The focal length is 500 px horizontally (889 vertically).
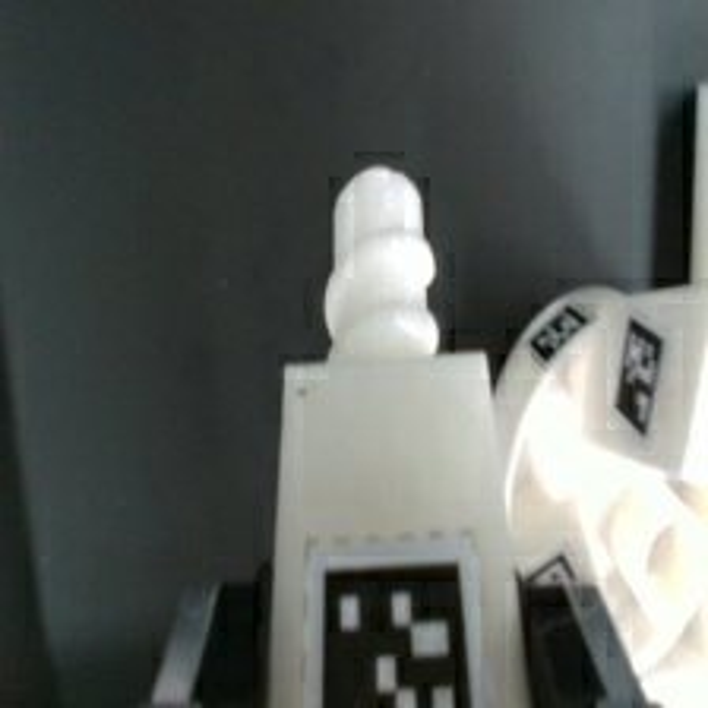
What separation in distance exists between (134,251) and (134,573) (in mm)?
88

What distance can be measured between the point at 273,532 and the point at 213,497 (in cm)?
3.0

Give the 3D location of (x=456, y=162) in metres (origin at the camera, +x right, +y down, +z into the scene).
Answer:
(0.044, -0.047, 0.224)

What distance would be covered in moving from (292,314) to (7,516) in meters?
0.14

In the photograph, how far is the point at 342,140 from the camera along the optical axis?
220mm

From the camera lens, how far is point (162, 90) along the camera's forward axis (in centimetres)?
21.5

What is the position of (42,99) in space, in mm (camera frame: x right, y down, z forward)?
(-135, -60, 214)

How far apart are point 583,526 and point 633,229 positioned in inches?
3.18

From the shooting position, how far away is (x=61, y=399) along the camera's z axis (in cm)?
23.0

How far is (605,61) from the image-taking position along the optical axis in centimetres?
22.1

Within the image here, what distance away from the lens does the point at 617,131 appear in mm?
225

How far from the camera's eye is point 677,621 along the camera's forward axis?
234 millimetres

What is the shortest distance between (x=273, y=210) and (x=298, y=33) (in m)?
0.04

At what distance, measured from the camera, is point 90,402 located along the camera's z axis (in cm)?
23.0

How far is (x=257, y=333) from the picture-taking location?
22.9 centimetres

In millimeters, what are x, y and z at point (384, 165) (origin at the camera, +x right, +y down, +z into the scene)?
(11, -46, 223)

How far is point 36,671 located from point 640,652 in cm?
29.0

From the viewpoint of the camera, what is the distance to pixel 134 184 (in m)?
0.22
